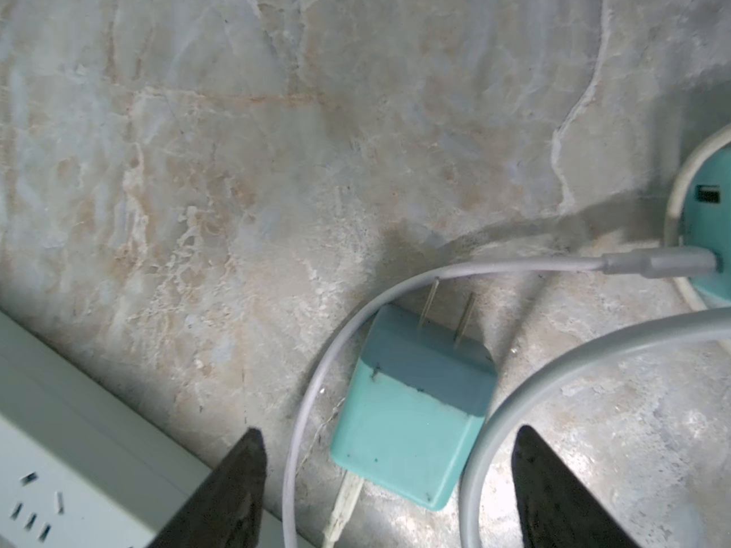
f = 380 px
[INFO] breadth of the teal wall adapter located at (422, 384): 4.2 centimeters
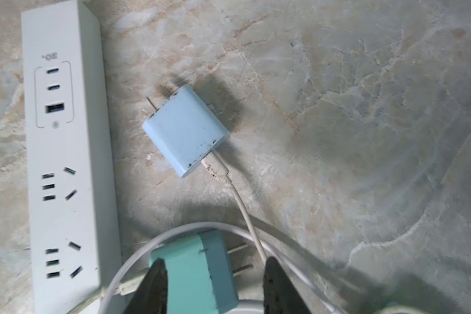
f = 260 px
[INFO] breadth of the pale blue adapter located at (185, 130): 4.1 centimeters
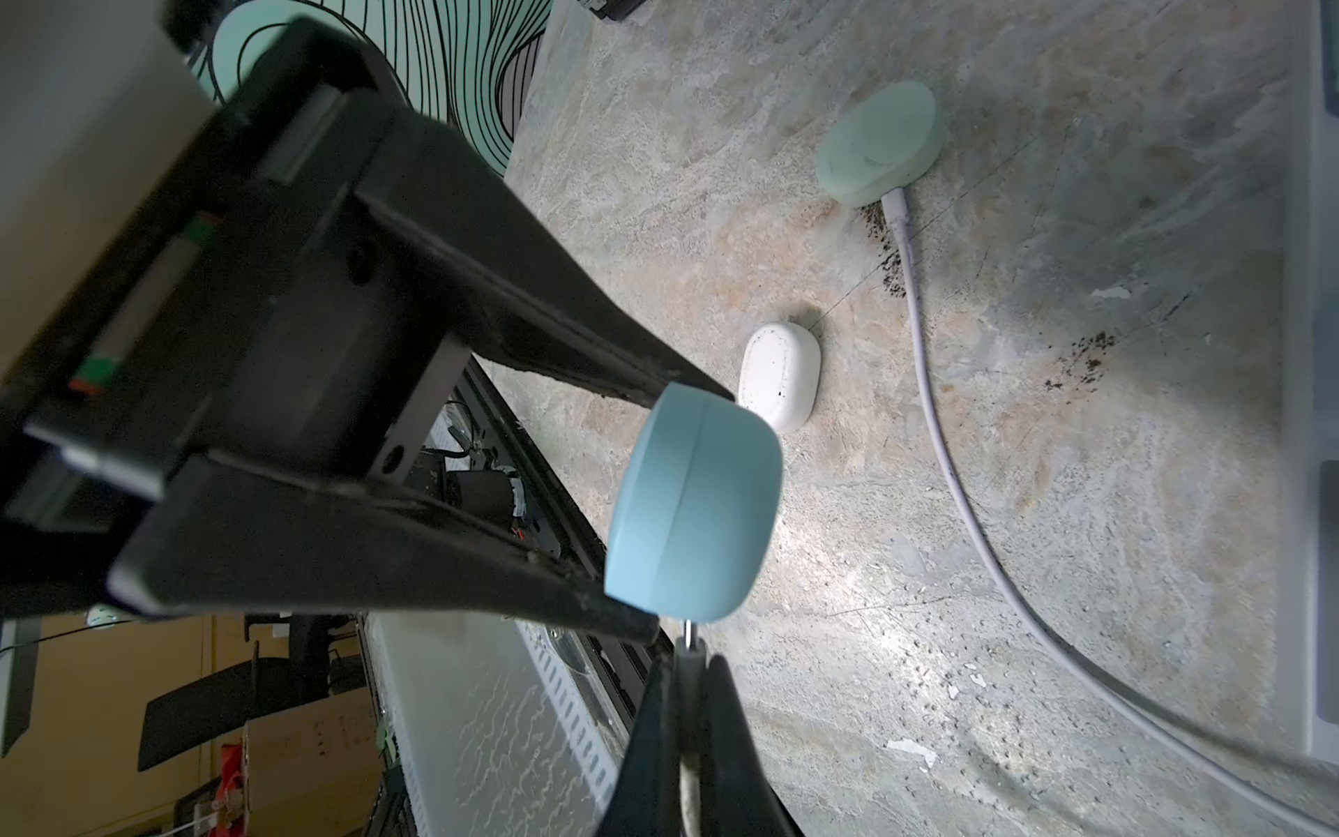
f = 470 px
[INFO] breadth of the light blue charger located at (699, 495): 2.6 centimeters
